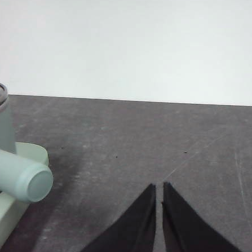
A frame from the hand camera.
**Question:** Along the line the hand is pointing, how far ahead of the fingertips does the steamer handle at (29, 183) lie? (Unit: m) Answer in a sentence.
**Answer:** The approach depth from the fingertips to the steamer handle at (29, 183) is about 0.057m.

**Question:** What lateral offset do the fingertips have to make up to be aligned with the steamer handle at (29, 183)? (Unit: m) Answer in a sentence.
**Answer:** The sideways correction needed to align the end effector with the steamer handle at (29, 183) is 0.095m left.

